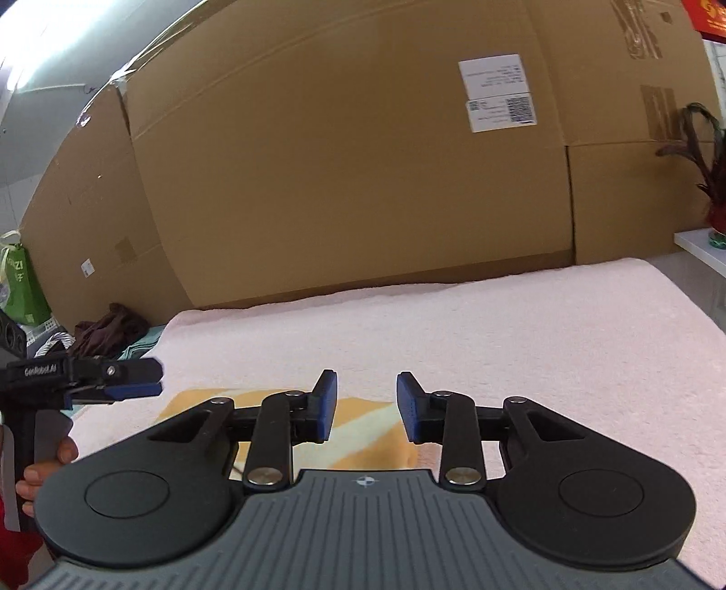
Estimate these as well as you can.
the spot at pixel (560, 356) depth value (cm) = 24.2
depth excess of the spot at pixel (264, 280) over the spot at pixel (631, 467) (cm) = 48.8
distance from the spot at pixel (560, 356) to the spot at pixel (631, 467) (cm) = 22.1
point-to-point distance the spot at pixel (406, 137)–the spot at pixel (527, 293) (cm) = 23.0
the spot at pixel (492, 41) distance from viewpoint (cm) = 28.9
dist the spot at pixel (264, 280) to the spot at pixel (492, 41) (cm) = 48.0
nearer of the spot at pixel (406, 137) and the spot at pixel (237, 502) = spot at pixel (237, 502)
